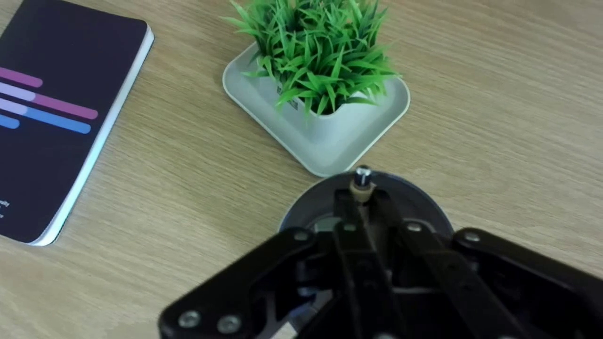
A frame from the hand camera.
[request] Which is closer to the camera if you compare the pen located at (362,188) and the point at (343,27)?
(A) the point at (343,27)
(B) the pen located at (362,188)
[reply] B
[request] What depth would a depth sensor at the camera report for the point at (489,140)?
(A) 17 cm
(B) 28 cm
[reply] B
[request] Is the point at (312,269) more in the foreground than the point at (481,74)?
(A) No
(B) Yes
[reply] B
[request] The point at (233,162) is how far from the camera?
(A) 16 cm
(B) 28 cm
[reply] B
